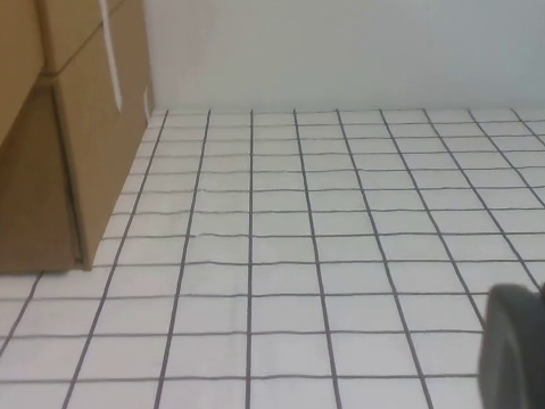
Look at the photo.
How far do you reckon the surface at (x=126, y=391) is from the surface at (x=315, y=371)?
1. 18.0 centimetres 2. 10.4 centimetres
2.
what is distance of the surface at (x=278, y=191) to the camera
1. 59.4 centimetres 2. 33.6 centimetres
1.
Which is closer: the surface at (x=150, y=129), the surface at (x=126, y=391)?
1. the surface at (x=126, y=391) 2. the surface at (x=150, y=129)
1.
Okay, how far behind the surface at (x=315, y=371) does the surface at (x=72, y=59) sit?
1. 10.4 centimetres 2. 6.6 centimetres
2.
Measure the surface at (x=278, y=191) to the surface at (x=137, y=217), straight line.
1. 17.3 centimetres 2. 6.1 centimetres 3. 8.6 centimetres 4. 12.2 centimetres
4.
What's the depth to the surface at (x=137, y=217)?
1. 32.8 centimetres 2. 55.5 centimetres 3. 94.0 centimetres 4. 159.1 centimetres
2.
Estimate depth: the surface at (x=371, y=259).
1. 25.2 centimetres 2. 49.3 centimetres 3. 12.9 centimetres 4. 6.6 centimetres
2.
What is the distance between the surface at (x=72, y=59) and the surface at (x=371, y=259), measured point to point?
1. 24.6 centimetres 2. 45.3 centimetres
1.
